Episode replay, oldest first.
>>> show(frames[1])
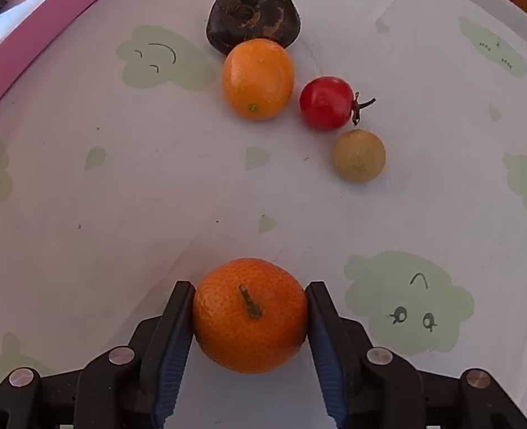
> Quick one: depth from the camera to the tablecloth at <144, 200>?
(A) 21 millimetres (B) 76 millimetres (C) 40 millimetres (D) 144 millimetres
D
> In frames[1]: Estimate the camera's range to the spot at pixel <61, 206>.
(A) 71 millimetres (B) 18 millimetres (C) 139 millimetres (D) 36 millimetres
C
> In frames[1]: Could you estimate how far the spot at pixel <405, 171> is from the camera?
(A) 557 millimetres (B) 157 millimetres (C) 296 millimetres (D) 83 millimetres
B
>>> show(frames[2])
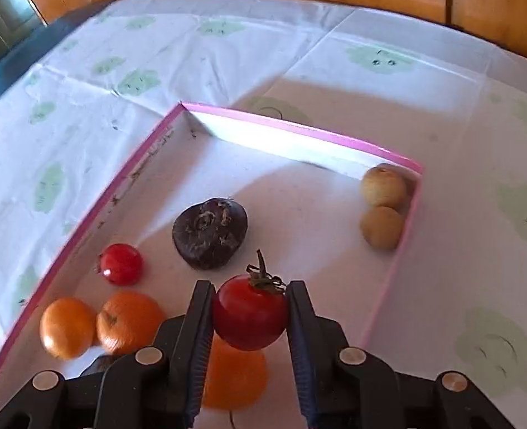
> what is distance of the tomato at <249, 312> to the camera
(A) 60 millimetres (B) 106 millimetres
B
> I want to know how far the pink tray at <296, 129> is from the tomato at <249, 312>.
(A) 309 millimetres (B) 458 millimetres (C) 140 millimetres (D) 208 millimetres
C
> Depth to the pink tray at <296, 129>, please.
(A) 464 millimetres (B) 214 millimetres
B
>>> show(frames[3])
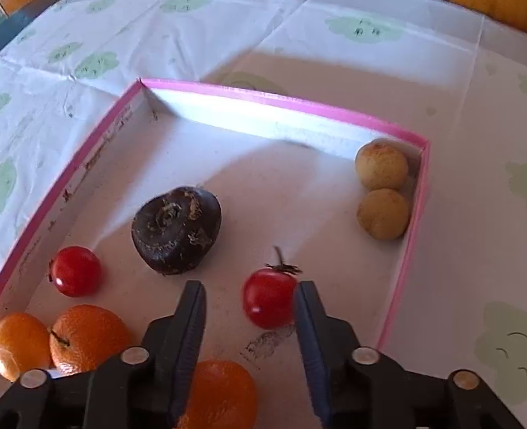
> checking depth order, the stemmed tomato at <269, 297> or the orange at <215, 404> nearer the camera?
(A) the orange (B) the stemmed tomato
A
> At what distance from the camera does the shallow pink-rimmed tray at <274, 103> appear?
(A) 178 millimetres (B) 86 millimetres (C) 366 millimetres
A
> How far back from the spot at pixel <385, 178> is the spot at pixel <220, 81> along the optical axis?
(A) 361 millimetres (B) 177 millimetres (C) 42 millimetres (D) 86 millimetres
D
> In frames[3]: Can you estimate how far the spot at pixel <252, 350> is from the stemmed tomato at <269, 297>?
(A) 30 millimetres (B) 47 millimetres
A
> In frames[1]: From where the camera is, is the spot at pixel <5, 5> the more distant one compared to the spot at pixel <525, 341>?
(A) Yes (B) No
A
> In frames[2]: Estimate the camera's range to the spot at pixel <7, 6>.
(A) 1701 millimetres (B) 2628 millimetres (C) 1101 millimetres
B
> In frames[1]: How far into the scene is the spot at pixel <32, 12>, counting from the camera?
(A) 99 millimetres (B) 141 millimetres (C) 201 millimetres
B
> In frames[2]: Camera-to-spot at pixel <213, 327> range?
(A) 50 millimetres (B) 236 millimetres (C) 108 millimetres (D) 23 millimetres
C
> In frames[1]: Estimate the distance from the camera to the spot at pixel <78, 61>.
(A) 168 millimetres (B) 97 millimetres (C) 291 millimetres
A
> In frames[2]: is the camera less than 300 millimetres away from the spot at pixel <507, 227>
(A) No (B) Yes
B
